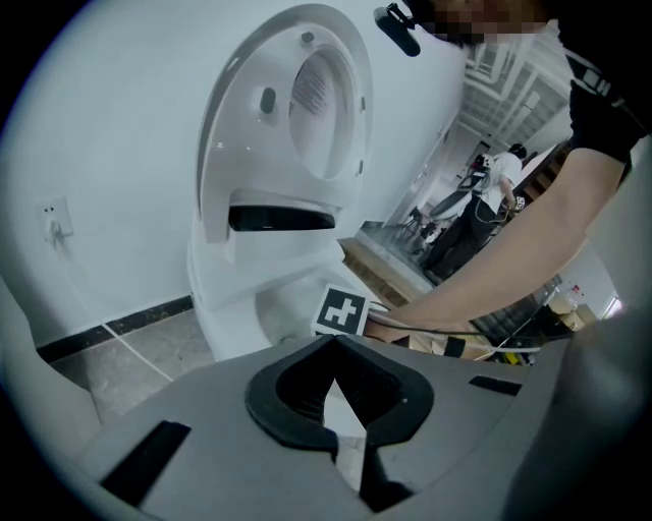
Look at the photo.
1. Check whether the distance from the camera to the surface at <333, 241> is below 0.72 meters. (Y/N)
Y
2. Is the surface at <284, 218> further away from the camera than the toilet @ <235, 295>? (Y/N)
Y
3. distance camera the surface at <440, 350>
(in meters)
The depth is 0.981 meters.
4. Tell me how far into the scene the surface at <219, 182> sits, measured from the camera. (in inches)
It's 6.1 inches away.
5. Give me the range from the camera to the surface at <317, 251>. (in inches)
Close to 15.8 inches.
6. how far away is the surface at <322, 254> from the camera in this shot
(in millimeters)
Around 416 millimeters.
